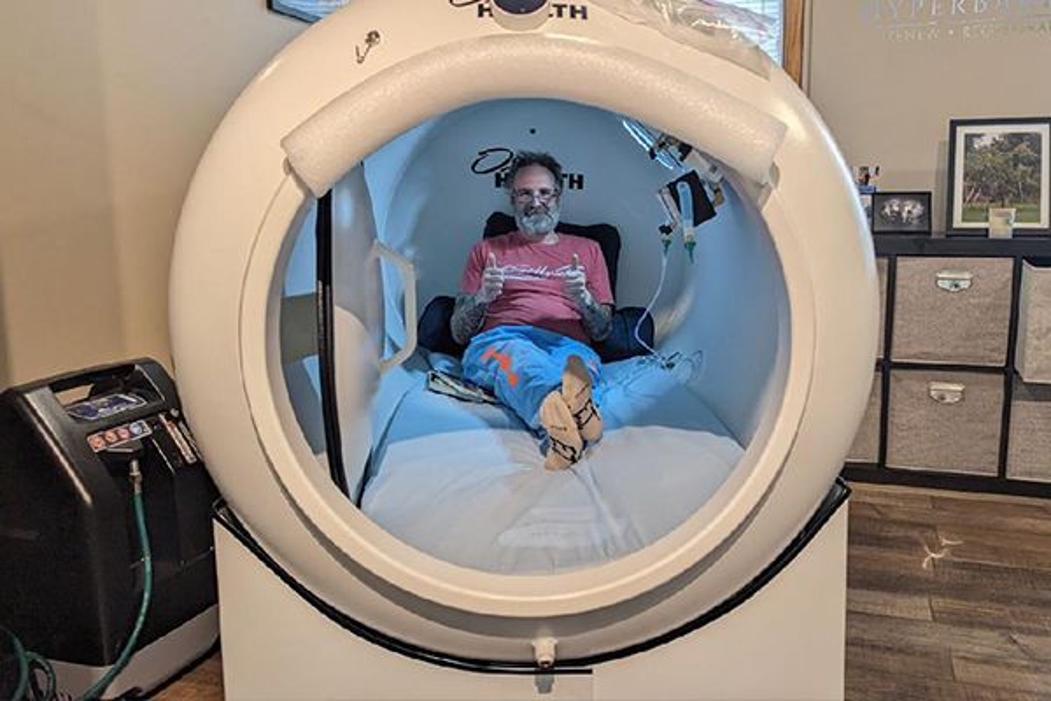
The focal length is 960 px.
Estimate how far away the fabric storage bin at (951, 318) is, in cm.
238.3
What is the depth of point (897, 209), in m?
2.617
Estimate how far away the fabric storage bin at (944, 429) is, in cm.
244.1
